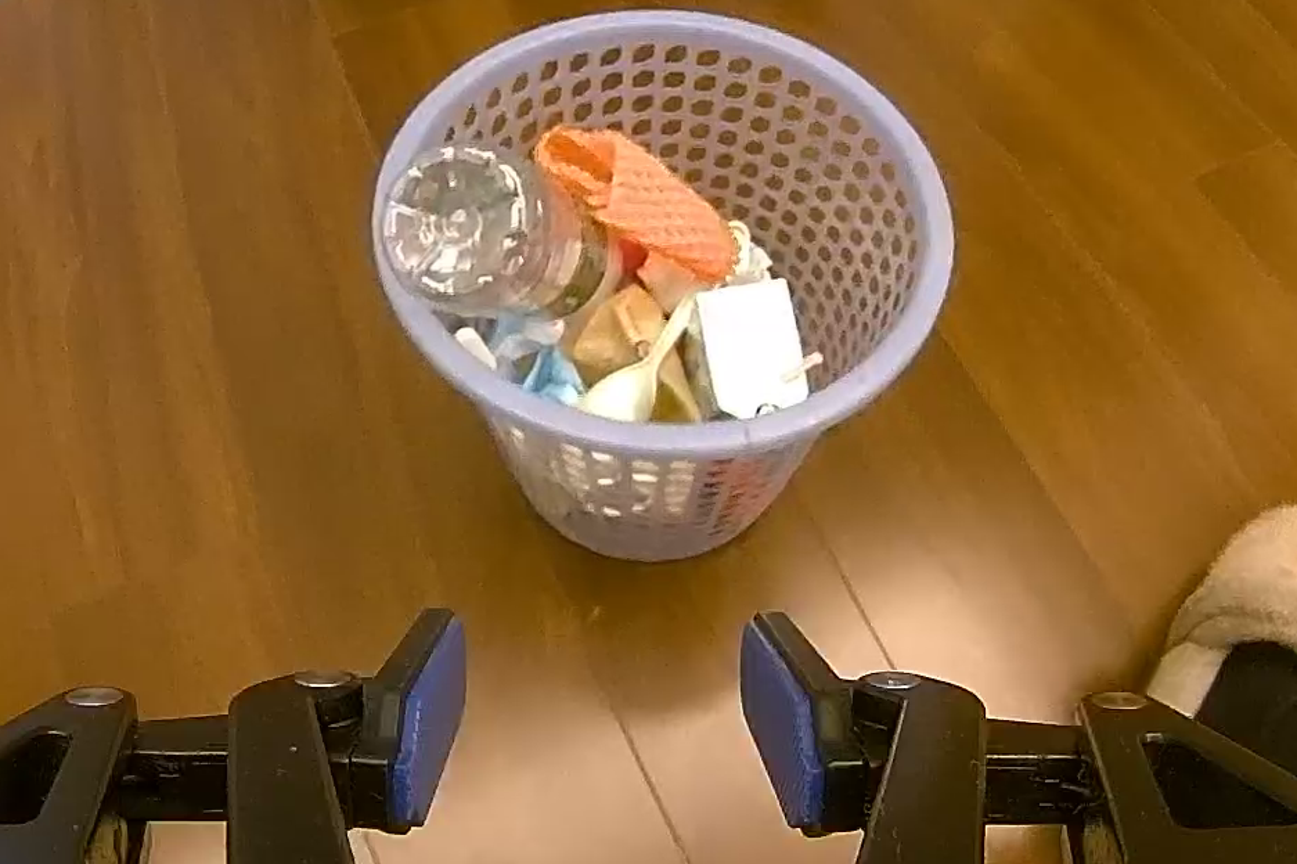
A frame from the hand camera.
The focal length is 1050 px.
**whats closer to the camera the pale laundry basket or the bottle**
The bottle is nearer the lens.

**If I drew a straight line from the white spoon at (631, 388) to the bottle at (478, 233), how long would it be?**
Around 13.0 cm, point to point.

**To pick up the bottle, how wide is it across?**
I'd estimate 6.5 cm.

